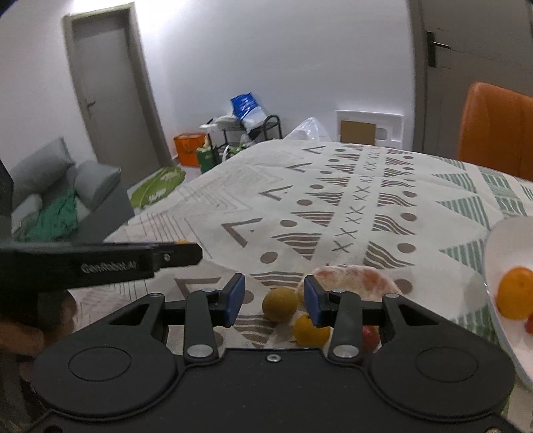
What's the minimum gripper opening that fits around the yellow-green fruit at [280, 304]?
-> 2.4 cm
